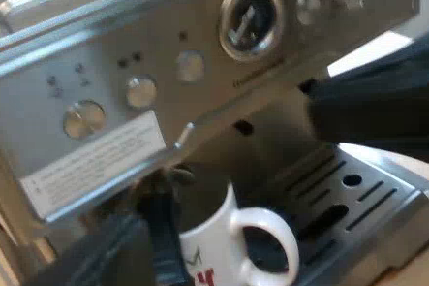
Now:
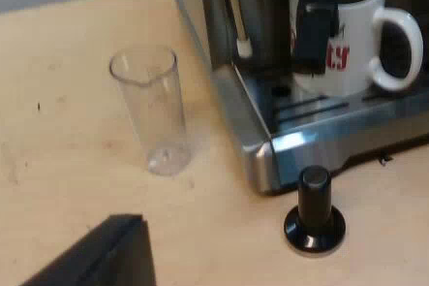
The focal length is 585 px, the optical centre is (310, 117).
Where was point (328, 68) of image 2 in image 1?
out of view
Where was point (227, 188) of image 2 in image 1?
out of view
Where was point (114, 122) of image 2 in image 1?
out of view
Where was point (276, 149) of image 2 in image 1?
out of view
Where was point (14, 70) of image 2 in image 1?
out of view
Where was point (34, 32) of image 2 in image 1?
out of view
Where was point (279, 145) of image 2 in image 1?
out of view
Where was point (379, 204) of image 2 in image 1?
out of view
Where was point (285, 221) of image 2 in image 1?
out of view
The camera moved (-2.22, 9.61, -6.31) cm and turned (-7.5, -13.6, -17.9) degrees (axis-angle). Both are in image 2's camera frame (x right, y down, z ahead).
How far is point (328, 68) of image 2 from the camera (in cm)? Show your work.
In image 1: out of view, so can't triangulate
Depth by eye ≈ 49.3 cm
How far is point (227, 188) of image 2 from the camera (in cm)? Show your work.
In image 1: out of view, so can't triangulate
Depth by eye ≈ 50.9 cm
